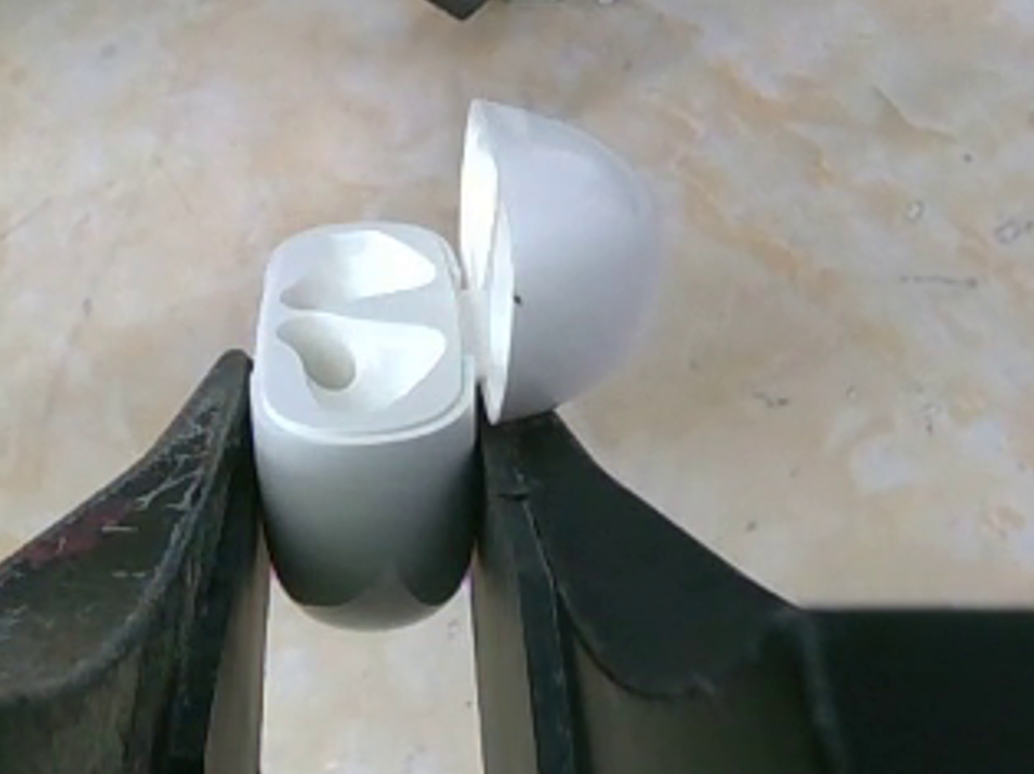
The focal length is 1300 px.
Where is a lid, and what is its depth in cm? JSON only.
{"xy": [558, 215], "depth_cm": 11.7}
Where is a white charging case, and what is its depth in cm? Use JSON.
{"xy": [390, 331], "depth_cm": 12.6}
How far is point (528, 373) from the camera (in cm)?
11.7
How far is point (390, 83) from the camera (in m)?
0.403
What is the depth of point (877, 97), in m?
0.371
